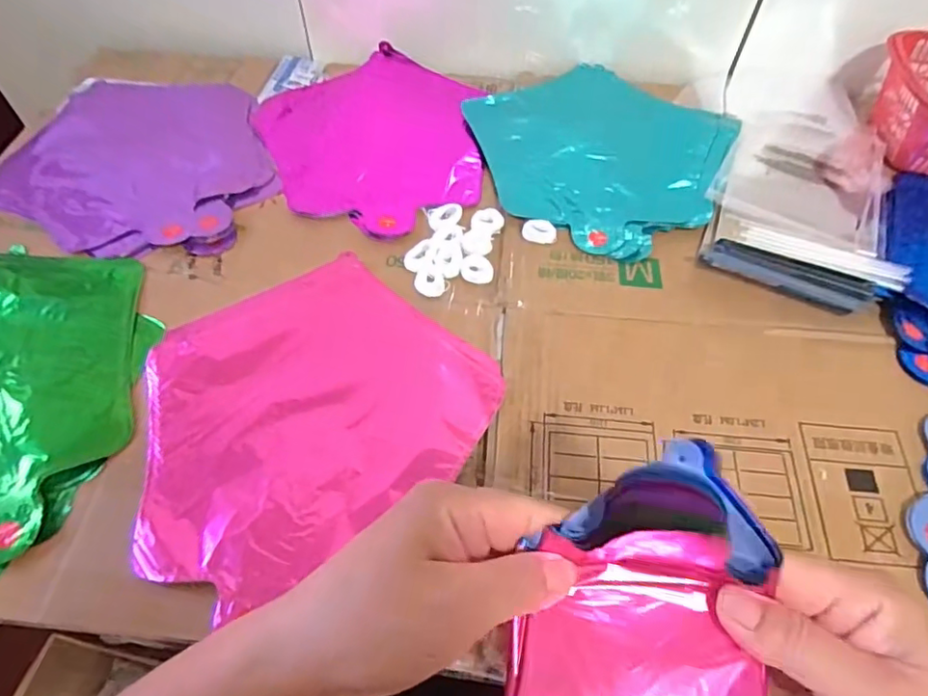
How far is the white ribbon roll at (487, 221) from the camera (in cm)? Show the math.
Endpoints: (470, 221), (505, 221)
Physical span ≈ 2.9 cm
Apparent span = 505 − 470 = 35 px
Focal length ≈ 590 px
Distance from the camera = focal length × physical span / apparent span = 590 × 2.9 / 35 = 48.9 cm
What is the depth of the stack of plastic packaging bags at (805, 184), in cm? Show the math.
Endpoints: (828, 83), (828, 308)
Physical span ≈ 20.0 cm
Apparent span = 308 − 83 = 225 px
Distance from the camera = focal length × physical span / apparent span = 590 × 20.0 / 225 = 52.4 cm
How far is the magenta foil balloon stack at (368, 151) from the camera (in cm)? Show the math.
Endpoints: (258, 136), (473, 137)
Physical span ≈ 20.6 cm
Apparent span = √((473 − 258)² + (137 − 136)²) = 215 px
Distance from the camera = focal length × physical span / apparent span = 590 × 20.6 / 215 = 56.5 cm
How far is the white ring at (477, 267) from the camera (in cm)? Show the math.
Endpoints: (460, 269), (494, 269)
Physical span ≈ 2.6 cm
Apparent span = 494 − 460 = 34 px
Distance from the camera = focal length × physical span / apparent span = 590 × 2.6 / 34 = 45.1 cm
